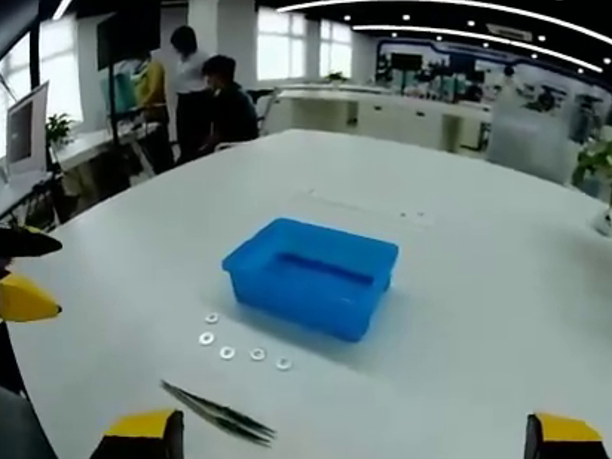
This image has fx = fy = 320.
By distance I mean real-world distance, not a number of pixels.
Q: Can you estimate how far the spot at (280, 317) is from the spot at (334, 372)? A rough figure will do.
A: Approximately 4 inches.
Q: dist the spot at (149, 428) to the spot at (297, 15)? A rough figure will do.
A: Approximately 248 inches.
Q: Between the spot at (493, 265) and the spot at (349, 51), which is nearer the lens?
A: The spot at (493, 265).
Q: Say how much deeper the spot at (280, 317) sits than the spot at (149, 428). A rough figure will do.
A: Approximately 10 inches.
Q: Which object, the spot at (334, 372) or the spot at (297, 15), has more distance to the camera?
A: The spot at (297, 15).
